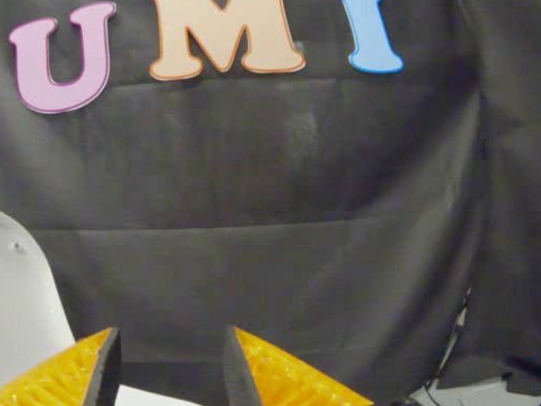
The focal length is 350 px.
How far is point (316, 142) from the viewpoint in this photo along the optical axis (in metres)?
0.716

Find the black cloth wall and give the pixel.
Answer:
(238, 207)

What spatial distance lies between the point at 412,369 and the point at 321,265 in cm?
51.4

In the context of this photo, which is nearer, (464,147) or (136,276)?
(136,276)

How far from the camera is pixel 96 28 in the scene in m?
0.625

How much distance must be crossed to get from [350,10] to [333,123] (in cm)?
31.8

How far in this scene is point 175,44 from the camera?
0.641 m

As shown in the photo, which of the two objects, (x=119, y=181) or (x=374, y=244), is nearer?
(x=119, y=181)

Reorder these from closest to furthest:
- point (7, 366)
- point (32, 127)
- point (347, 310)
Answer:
point (7, 366) < point (32, 127) < point (347, 310)

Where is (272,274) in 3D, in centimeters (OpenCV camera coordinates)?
(0.8, 17.8, 75.3)

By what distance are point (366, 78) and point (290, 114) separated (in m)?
0.205

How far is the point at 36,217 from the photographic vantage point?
663 millimetres

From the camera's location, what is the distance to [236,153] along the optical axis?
702 mm

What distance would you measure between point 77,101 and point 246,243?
0.520m

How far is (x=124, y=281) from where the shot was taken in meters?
0.700

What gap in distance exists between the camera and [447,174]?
0.796 metres

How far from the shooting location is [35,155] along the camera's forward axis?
655mm

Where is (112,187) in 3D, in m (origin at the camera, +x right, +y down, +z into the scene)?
(-0.332, -0.039, 0.684)
